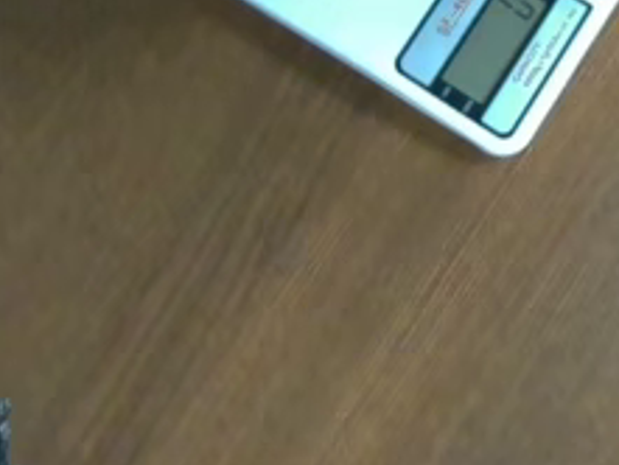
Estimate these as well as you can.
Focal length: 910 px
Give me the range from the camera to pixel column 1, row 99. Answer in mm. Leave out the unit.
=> 410
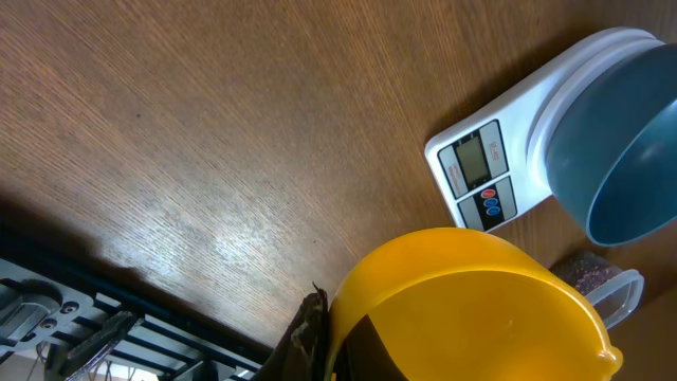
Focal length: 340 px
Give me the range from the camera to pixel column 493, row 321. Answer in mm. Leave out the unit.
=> 105
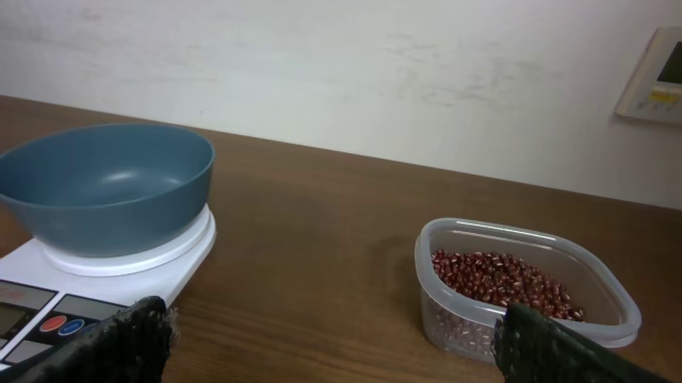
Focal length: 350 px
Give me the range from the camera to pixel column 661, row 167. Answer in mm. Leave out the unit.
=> 553
